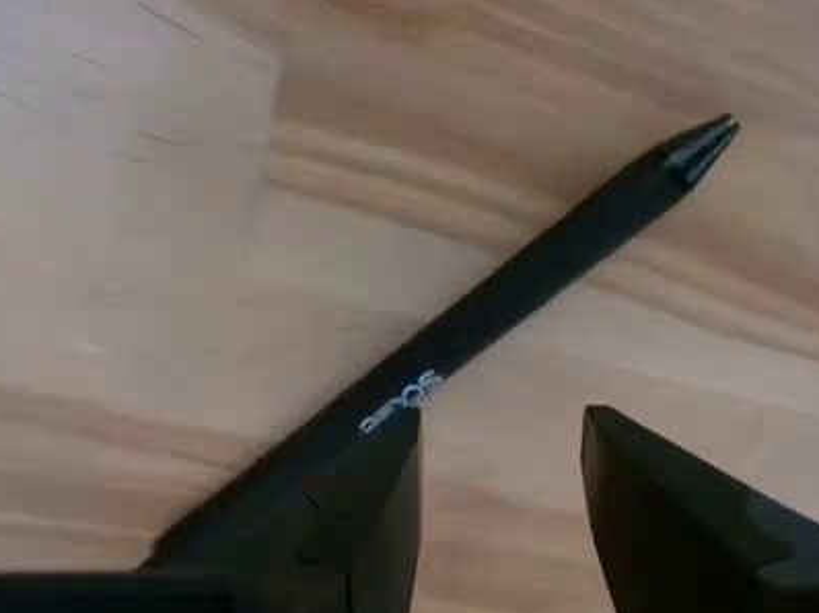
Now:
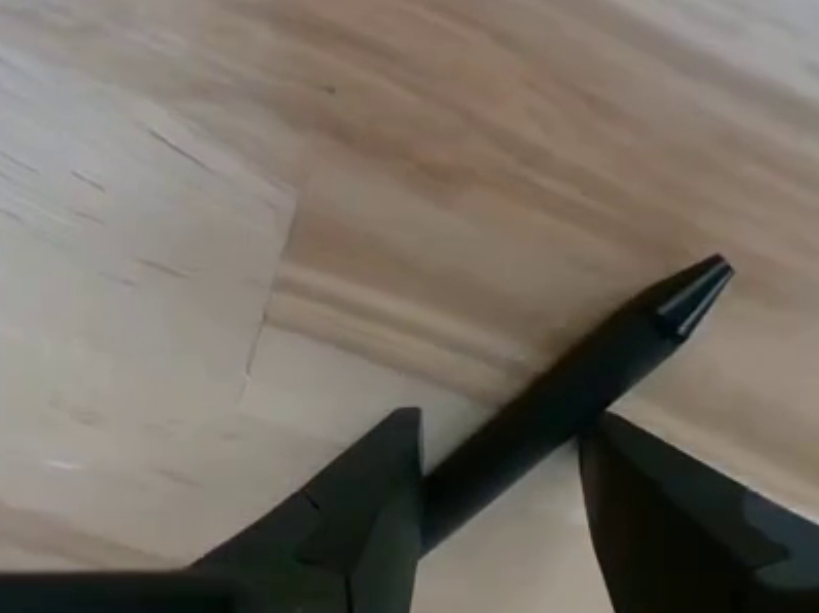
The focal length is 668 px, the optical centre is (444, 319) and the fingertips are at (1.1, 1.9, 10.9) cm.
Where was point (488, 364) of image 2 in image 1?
[495, 212]
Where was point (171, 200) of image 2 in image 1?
[165, 71]
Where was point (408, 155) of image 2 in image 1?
[382, 4]
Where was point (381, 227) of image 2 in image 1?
[369, 79]
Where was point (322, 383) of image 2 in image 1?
[328, 242]
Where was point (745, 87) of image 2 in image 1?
out of view
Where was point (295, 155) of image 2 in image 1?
[276, 14]
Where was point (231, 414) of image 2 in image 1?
[242, 282]
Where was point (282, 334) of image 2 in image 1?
[283, 194]
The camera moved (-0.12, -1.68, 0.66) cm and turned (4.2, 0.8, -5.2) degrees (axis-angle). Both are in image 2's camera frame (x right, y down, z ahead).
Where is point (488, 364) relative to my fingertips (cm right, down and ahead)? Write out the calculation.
Same point in image 1: (495, 212)
Lens distortion: small
Corrected for the turn = (495, 212) rotated by (-4.2, -0.8, 5.2) degrees = (492, 266)
Parallax in y = 266 − 364 = -98 px
Pixels from centre = 266 − 319 = -53 px
Depth = (focal length × move down − pixels from centre × move ahead) ÷ parallax = (668 × (-1.68) − (-53) × 0.66) ÷ (-98) = (-1122.24 − (-34.98)) ÷ (-98) = -1087.26 ÷ (-98) = 11.1 cm
Right of the camera = (x − centre x) × depth ÷ focal length = (488 − 444) × 11.1 ÷ 668 = 0.7 cm
Down from the camera = (y − centre y) × depth ÷ focal length = (364 − 319) × 11.1 ÷ 668 = 0.7 cm
From the fingertips = (right, down, depth) − fingertips = (0.7, 0.7, 11.1) − (1.1, 1.9, 10.9) = (-0.4, -1.2, 0.2) cm
Would closing now pinch that exact spot? maybe
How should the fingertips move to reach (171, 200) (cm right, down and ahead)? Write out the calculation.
Same point in image 1: (165, 71)
Lens distortion: small
Corrected for the turn = (165, 71) rotated by (-4.2, -0.8, 5.2) degrees = (182, 100)
Parallax in y = 100 − 200 = -100 px
Pixels from centre = 100 − 319 = -219 px
Depth = (focal length × move down − pixels from centre × move ahead) ÷ parallax = (668 × (-1.68) − (-219) × 0.66) ÷ (-100) = (-1122.24 − (-144.54)) ÷ (-100) = -977.7 ÷ (-100) = 9.8 cm
Right of the camera = (x − centre x) × depth ÷ focal length = (171 − 444) × 9.8 ÷ 668 = -4.0 cm
Down from the camera = (y − centre y) × depth ÷ focal length = (200 − 319) × 9.8 ÷ 668 = -1.7 cm
From the fingertips = (right, down, depth) − fingertips = (-4.0, -1.7, 9.8) − (1.1, 1.9, 10.9) = (-5.1, -3.6, -1.1) cm
Would closing now pinch that exact spot? no
